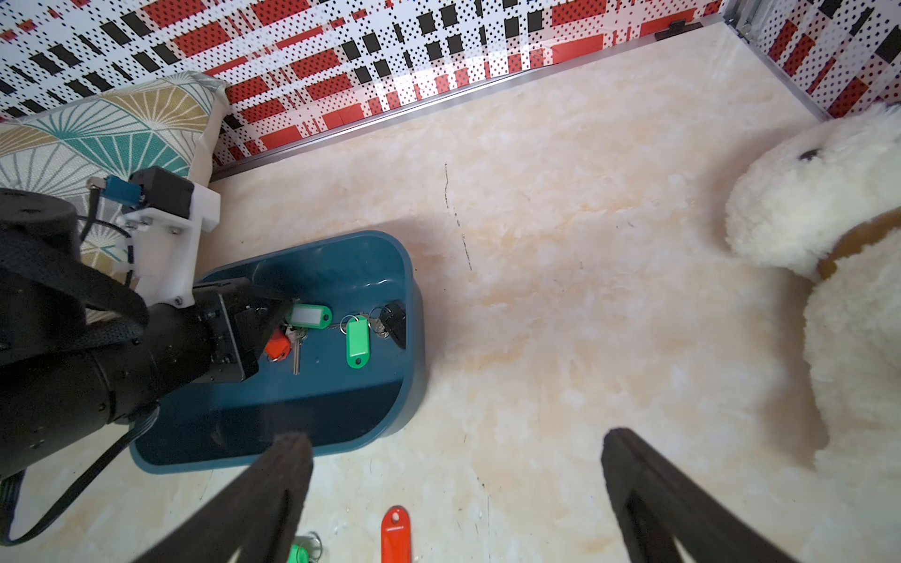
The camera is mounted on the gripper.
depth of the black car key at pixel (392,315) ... 0.308 m
